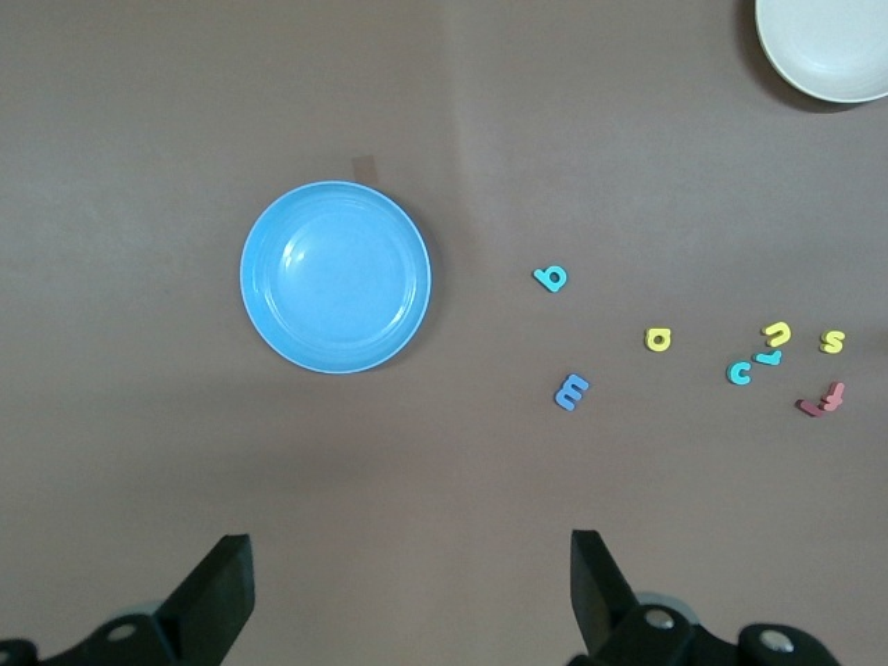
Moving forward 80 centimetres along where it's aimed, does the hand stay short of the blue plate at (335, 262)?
No.
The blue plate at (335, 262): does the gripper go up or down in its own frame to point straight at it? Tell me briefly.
The gripper should go up.
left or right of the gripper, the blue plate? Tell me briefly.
I'd say left.
